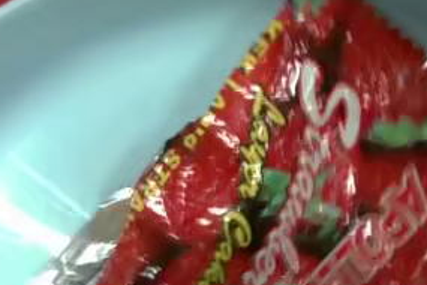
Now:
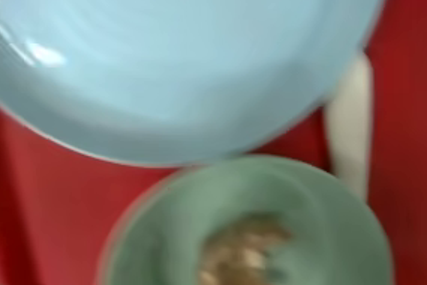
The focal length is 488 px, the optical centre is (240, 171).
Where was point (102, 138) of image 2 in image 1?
out of view
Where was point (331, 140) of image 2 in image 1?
out of view
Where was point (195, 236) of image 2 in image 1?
out of view
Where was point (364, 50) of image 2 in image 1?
out of view
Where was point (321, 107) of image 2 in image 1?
out of view
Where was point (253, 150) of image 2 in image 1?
out of view
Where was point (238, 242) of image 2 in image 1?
out of view
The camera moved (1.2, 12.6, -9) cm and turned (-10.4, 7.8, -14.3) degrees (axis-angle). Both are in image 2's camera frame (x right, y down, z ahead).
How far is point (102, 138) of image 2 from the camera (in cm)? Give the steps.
In image 1: out of view, so can't triangulate
Depth by eye ~ 20.7 cm
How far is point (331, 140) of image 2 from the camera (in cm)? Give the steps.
In image 1: out of view, so can't triangulate
Depth by eye ~ 22.9 cm
